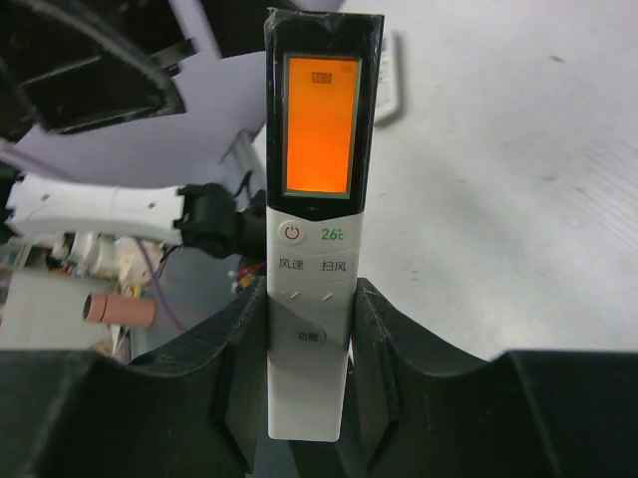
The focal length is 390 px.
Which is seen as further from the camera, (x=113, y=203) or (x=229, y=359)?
(x=113, y=203)

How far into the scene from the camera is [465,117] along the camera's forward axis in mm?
403

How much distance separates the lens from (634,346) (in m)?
0.26

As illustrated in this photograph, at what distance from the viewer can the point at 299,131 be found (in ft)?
0.33

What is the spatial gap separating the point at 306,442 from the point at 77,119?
1.350ft

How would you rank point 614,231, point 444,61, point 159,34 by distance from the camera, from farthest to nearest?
point 444,61 > point 614,231 > point 159,34

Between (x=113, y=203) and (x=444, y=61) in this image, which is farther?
(x=113, y=203)

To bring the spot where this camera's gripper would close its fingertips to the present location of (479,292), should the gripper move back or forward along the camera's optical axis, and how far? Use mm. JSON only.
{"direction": "forward", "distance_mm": 194}

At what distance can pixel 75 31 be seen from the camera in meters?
0.14

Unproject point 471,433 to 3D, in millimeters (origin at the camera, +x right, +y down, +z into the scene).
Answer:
(18, 23, 45)

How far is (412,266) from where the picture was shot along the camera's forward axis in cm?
40.4

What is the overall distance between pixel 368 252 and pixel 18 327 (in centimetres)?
298.5

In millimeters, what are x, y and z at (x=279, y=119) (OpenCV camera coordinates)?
(-9, -30, 100)

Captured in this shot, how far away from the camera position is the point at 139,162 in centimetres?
76.0

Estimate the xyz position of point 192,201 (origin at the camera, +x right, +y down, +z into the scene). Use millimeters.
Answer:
(-159, -46, 503)

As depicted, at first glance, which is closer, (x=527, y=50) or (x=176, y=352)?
(x=176, y=352)

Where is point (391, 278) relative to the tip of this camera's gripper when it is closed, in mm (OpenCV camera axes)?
(82, 25, 271)

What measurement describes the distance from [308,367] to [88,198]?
44.6 centimetres

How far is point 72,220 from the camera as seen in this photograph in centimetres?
47.2

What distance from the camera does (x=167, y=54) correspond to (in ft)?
0.72

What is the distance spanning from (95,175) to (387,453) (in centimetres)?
81.7

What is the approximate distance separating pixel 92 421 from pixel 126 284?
104.2cm

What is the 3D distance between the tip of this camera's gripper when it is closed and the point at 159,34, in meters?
0.17

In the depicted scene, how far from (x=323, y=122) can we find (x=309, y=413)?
10.8 cm

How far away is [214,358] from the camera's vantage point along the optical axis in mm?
71

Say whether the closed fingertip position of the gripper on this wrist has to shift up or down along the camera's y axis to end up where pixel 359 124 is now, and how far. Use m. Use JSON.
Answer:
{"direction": "up", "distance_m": 0.048}

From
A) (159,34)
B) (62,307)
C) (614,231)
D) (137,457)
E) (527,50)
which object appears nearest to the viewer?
(137,457)
